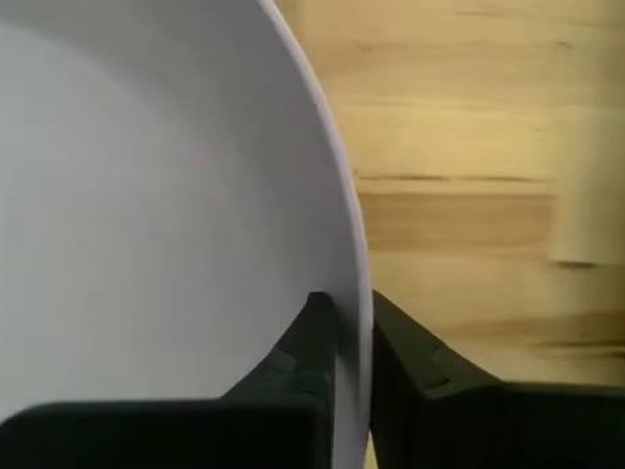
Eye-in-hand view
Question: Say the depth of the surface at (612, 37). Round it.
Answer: Close to 11 cm.

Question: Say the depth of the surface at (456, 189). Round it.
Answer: Close to 11 cm.

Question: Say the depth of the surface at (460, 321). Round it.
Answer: Close to 11 cm.

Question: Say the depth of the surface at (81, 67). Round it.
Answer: Close to 10 cm.

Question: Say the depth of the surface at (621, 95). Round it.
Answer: Close to 11 cm.

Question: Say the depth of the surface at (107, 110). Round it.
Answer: Close to 11 cm.

